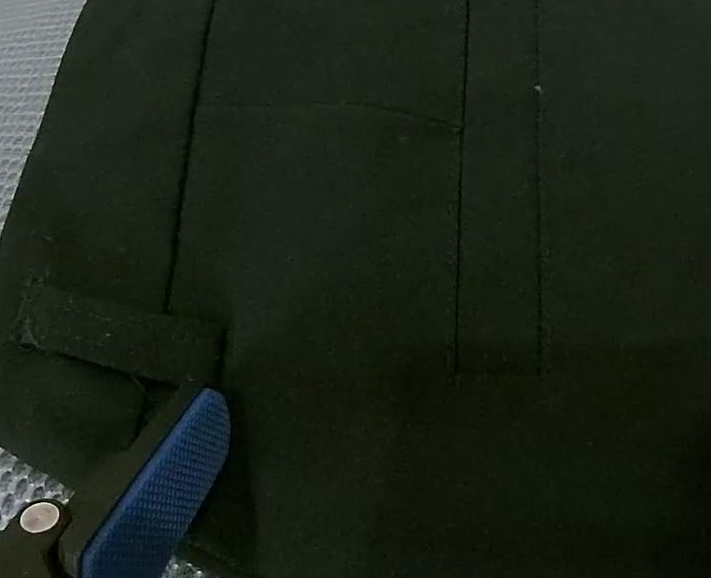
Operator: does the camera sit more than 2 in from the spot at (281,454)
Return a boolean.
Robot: True
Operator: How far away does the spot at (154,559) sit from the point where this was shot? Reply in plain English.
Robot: It's 3.3 in away.
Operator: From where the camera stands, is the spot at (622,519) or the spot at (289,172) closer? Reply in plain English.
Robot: That would be the spot at (622,519).
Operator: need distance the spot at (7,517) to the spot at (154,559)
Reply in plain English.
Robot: About 3.0 in, straight-line.
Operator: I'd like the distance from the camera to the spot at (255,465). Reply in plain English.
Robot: Looks like 4.3 in.
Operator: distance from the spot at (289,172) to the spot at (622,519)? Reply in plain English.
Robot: It's about 3.7 in.
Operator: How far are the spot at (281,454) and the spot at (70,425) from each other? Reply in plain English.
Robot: It's about 1.8 in.
